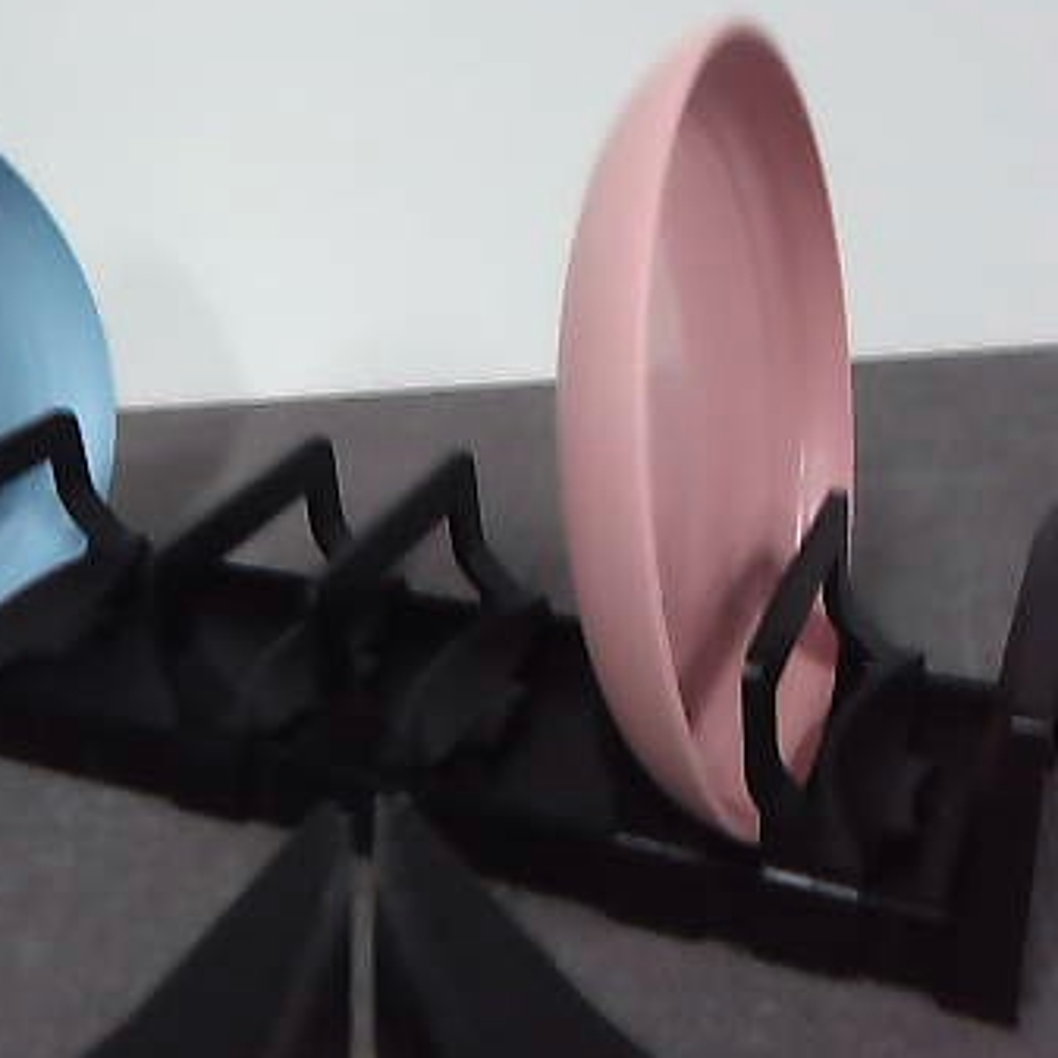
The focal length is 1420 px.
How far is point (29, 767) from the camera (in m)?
0.45
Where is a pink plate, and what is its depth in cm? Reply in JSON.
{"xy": [701, 324], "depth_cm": 38.7}
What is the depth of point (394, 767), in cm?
38.6
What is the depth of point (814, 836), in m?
0.34
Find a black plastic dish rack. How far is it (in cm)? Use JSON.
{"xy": [208, 679], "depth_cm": 41.2}
